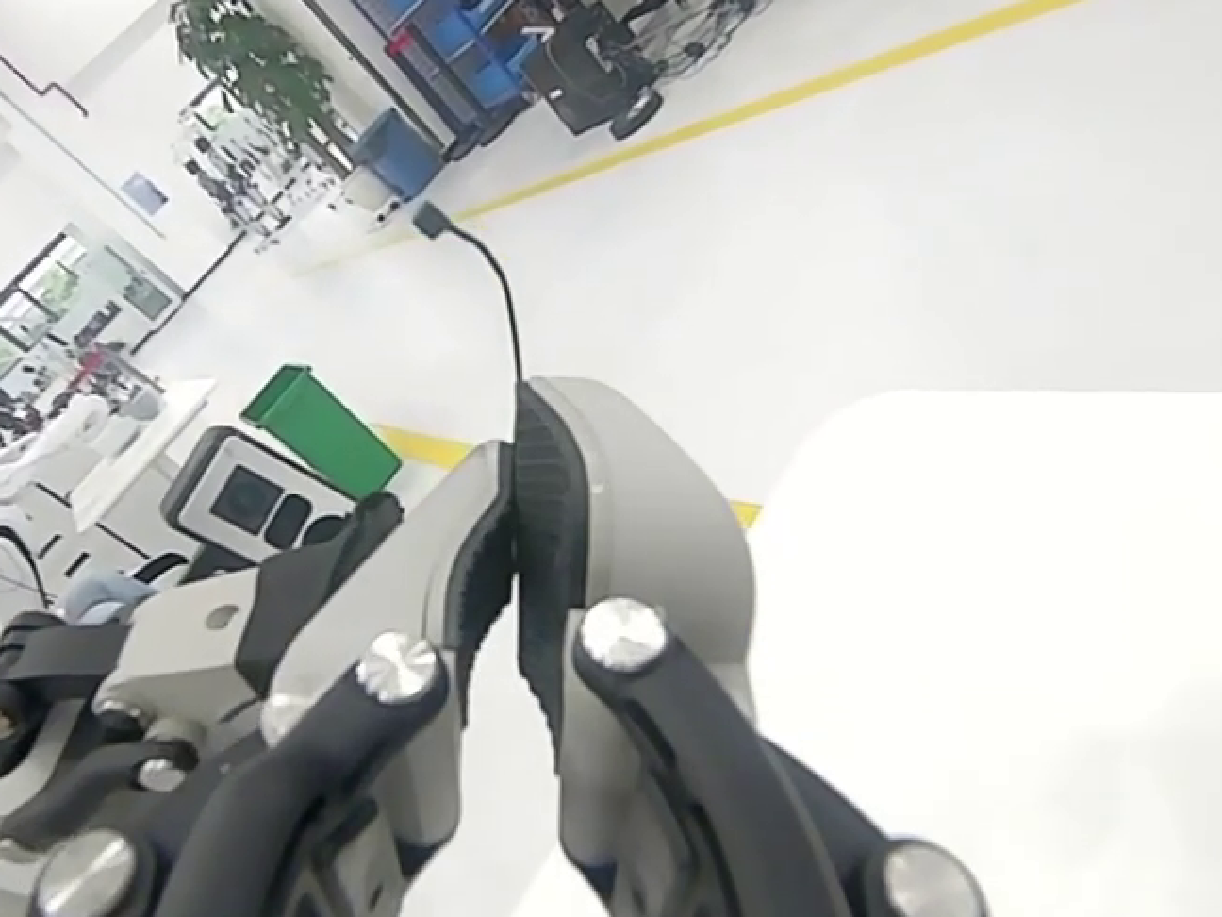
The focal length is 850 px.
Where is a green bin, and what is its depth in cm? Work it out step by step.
Pixel: (297, 412)
Endpoints: (264, 385), (390, 479)
Apparent size = √((390 − 264)² + (479 − 385)²) = 157 px
Physical size ≈ 47.8 cm
Depth = focal length × physical size / apparent size = 850 × 47.8 / 157 = 258.8 cm
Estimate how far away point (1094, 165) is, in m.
1.509
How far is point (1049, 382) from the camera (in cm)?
127.6
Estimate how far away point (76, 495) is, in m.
2.837
